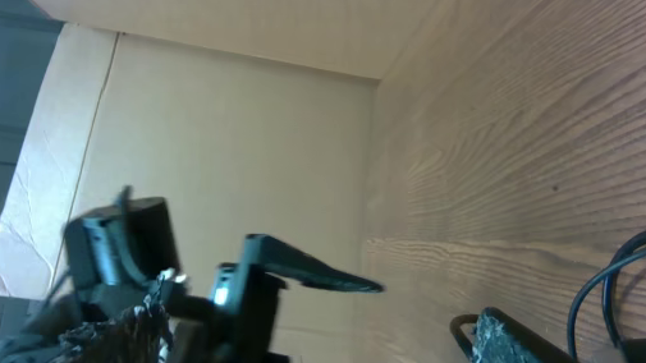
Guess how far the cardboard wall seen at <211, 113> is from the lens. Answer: 1008 mm
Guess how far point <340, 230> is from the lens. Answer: 1000 mm
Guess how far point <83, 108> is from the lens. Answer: 980 mm
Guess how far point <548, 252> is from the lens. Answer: 316 mm
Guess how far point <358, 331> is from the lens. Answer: 906 mm
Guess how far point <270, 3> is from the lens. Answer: 727 mm
